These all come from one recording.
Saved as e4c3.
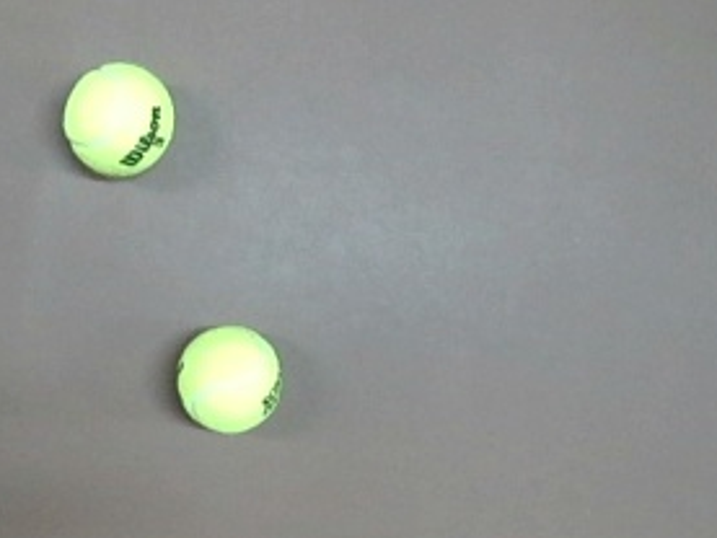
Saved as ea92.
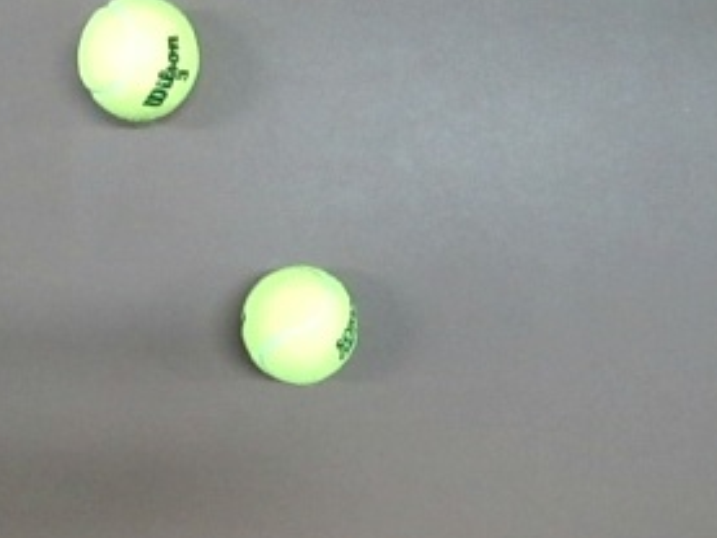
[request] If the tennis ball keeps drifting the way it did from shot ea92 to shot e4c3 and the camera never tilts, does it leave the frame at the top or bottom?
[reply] Bottom
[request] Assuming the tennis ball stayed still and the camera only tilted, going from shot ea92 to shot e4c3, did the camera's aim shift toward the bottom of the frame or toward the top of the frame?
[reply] Toward the top of the frame
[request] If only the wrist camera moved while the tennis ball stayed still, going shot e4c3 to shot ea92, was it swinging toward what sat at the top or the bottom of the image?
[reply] The bottom
